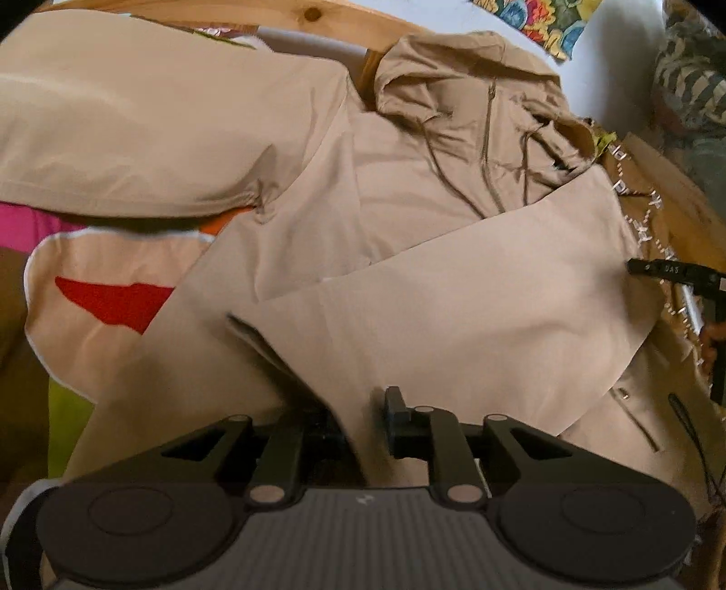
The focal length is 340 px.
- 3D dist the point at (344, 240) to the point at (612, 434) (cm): 28.0
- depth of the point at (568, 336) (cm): 24.1
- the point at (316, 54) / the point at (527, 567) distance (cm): 47.0
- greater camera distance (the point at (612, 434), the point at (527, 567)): point at (612, 434)
